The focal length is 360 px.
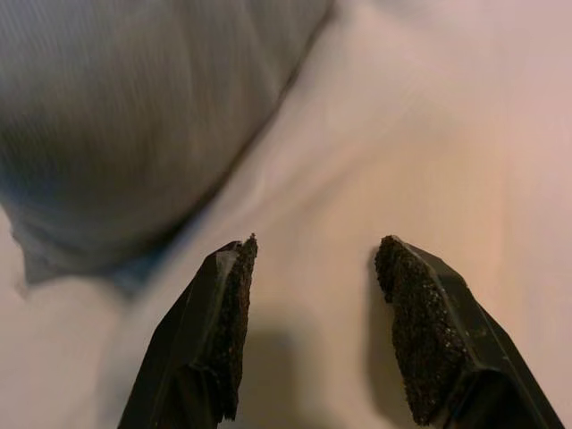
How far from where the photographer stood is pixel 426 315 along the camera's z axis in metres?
0.079

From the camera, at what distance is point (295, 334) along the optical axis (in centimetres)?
10.7

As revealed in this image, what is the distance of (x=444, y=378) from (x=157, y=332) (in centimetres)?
5.6

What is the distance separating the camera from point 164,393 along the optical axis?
0.063 m

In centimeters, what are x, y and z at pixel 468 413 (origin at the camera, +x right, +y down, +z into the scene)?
(4.3, 4.7, 8.4)

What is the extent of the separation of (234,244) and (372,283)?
46mm

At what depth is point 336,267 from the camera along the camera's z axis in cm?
12.2

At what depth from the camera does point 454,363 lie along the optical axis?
0.067m

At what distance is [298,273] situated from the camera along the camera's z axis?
120 mm

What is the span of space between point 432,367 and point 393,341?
0.113ft

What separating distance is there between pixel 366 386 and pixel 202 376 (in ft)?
0.172

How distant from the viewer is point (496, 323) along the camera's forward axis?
74 mm

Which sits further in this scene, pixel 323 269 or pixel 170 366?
pixel 323 269

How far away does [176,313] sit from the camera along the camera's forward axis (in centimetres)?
7.5

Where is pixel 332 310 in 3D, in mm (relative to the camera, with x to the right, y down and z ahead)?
(14, 31, 111)

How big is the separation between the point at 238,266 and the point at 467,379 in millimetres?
54

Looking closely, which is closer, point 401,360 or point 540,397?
point 540,397

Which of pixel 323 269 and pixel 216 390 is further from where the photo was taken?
pixel 323 269

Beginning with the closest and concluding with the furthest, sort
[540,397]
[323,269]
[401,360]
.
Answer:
[540,397]
[401,360]
[323,269]

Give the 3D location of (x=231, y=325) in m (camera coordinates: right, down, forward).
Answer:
(-0.012, 0.025, 0.077)

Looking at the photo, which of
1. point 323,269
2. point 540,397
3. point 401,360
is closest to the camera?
point 540,397

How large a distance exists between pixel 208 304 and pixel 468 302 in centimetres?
5.5

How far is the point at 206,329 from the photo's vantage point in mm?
71
